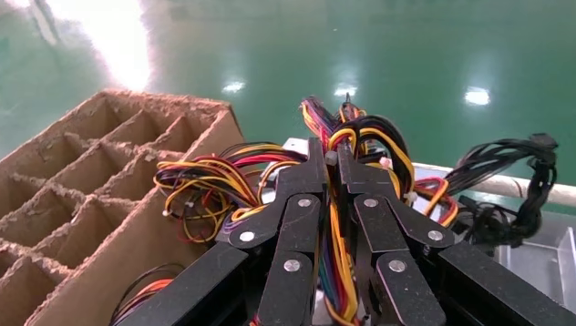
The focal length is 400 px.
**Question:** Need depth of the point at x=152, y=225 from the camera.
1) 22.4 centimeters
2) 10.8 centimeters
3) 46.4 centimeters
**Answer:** 3

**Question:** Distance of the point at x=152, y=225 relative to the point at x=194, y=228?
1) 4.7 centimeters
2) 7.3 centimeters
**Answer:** 1

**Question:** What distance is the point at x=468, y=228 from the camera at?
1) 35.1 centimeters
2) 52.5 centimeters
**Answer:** 2

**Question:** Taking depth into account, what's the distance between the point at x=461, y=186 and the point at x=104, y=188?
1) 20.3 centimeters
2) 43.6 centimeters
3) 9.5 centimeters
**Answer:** 2

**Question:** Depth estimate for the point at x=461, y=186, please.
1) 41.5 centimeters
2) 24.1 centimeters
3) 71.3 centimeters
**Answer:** 1

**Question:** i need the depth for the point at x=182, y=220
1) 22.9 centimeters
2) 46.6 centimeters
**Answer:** 2

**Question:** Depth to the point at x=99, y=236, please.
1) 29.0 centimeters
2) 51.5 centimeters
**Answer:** 2

